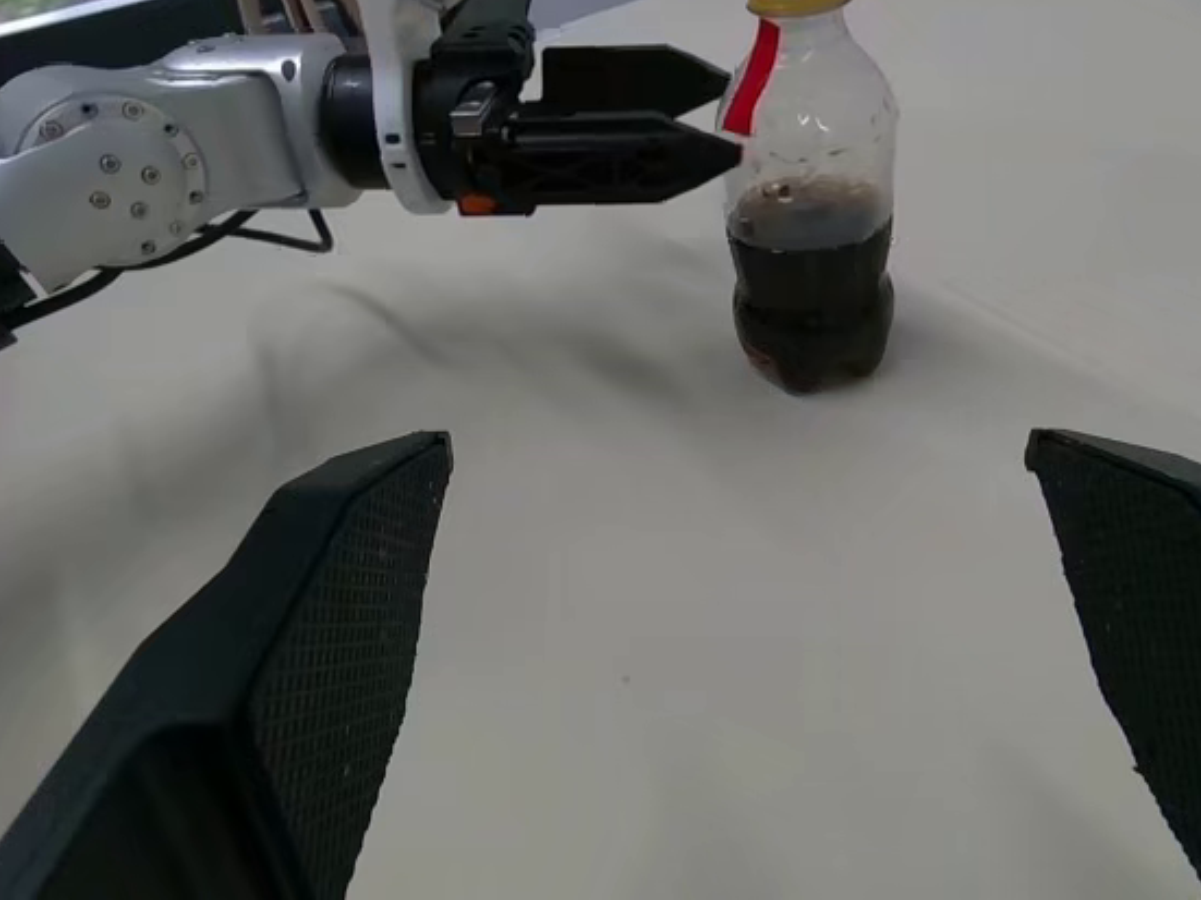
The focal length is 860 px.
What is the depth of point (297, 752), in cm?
6.2
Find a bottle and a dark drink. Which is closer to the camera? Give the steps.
Bottle: at (807, 105), depth ≈ 27.5 cm
Dark drink: at (811, 301), depth ≈ 31.1 cm
Compare the depths: 27.5 < 31.1
Closer to the camera: bottle
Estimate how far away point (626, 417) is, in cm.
34.1
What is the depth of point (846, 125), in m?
0.280
